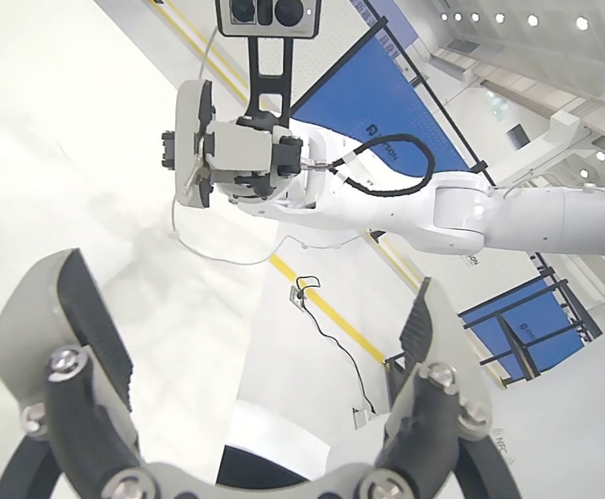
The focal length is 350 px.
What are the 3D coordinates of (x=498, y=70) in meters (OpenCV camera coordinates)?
(3.326, -3.045, 6.234)

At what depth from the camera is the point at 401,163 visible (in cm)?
321.0

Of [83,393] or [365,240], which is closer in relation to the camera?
[83,393]

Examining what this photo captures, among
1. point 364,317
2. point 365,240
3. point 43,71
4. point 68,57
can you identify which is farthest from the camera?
point 365,240

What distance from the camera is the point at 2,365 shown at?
7.2 cm

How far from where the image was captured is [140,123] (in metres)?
0.485

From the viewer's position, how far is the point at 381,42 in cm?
276.8

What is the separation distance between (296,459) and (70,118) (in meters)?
0.843

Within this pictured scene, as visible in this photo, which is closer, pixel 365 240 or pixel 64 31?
pixel 64 31

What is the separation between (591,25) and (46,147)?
6.825 meters

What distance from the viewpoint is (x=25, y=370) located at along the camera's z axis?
0.238ft

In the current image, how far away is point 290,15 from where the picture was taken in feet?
0.720

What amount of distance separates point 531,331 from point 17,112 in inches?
159.57

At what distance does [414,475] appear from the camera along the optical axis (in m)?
0.067

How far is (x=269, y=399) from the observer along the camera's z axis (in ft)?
4.423

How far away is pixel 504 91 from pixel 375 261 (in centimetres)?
429.9

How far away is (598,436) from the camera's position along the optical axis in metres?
0.307

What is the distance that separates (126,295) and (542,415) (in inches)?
16.93

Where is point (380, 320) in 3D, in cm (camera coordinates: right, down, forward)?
(60.2, 55.4, 274.3)

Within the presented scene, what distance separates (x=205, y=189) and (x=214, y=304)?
0.281 metres

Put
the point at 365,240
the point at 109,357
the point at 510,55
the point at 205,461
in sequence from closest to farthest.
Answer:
the point at 109,357, the point at 205,461, the point at 365,240, the point at 510,55

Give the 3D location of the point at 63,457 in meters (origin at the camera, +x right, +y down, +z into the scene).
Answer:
(-0.047, 0.041, 0.060)

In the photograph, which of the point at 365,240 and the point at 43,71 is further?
the point at 365,240
